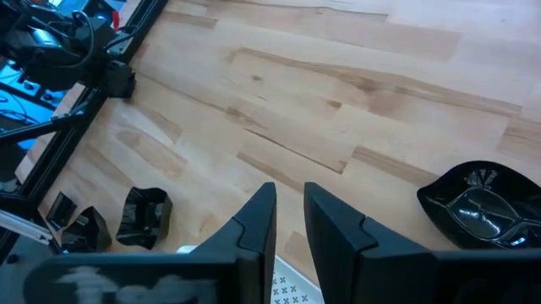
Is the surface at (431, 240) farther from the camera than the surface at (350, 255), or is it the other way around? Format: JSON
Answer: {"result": "surface at (431, 240)"}
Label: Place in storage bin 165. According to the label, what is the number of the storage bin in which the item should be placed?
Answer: The item should be placed in storage bin 165.
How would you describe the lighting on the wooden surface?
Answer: Bright and fairly even
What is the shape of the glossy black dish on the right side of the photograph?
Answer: The dish is roughly oval and tapers towards a point.
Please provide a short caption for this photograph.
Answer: Robot gripper above a wooden work surface
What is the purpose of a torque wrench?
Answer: A torque wrench is used to tighten a fastener to a specified torque.
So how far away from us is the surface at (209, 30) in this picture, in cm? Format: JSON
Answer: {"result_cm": 55.1}
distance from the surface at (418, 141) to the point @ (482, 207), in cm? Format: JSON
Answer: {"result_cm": 8.9}
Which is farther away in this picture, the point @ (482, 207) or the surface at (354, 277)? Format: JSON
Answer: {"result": "point @ (482, 207)"}
